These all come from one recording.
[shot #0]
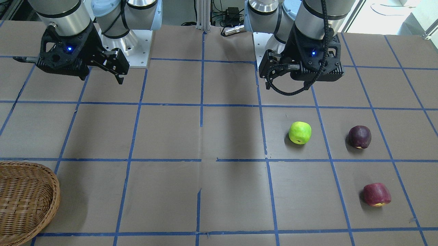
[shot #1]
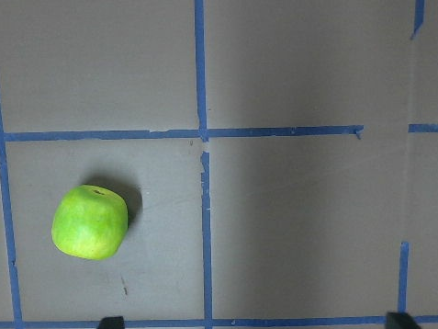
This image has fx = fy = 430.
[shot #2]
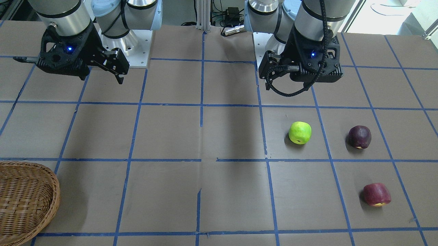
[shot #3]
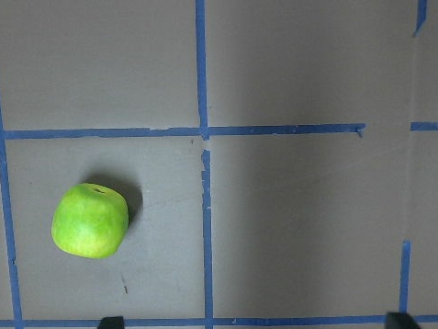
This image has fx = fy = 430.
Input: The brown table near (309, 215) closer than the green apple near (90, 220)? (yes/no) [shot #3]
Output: no
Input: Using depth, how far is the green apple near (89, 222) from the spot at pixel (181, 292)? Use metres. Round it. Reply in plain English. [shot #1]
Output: Around 0.16 m.
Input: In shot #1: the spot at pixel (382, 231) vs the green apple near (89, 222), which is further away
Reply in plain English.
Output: I'd go with the spot at pixel (382, 231).
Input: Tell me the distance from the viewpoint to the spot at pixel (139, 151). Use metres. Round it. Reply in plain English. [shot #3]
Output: About 0.50 m.
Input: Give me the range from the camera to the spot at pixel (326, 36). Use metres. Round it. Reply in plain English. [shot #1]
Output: I'd say 0.48 m.
